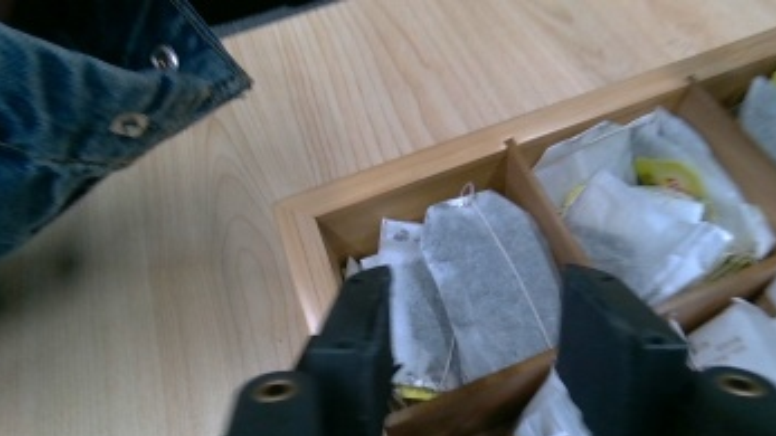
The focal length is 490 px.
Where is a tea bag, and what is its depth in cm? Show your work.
Position in the image: (486, 253)
Opposite edges: (441, 296), (552, 260)
Span in pixels = sqrt((552 - 441)^2 + (296 - 260)^2) = 117 px
Real span: about 3.6 cm
Distance from the camera = focal length * real span / span in pixels = 490 * 3.6 / 117 = 15.1 cm
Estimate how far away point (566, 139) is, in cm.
16.5
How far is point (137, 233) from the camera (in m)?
0.247
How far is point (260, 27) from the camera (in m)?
0.318
